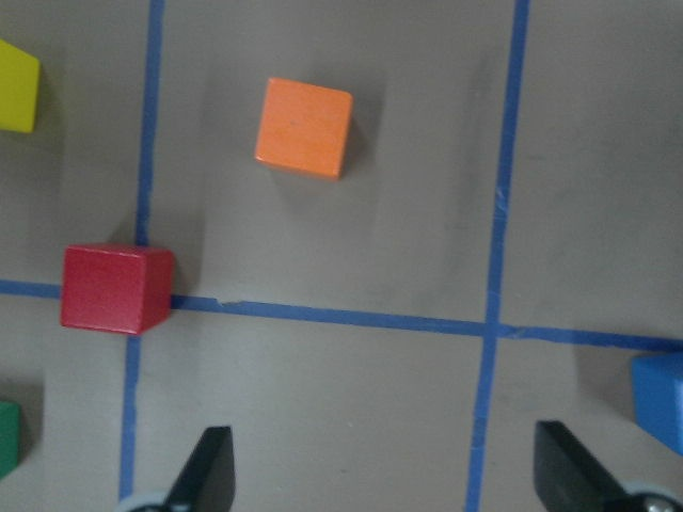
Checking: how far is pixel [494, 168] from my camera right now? Around 33.6 cm.
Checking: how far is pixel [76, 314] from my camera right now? Around 29.2 cm.
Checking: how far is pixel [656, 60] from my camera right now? Around 33.1 cm.
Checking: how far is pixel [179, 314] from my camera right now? Around 34.3 cm.
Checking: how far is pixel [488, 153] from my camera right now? Around 33.5 cm.
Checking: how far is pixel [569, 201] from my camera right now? Around 33.8 cm.
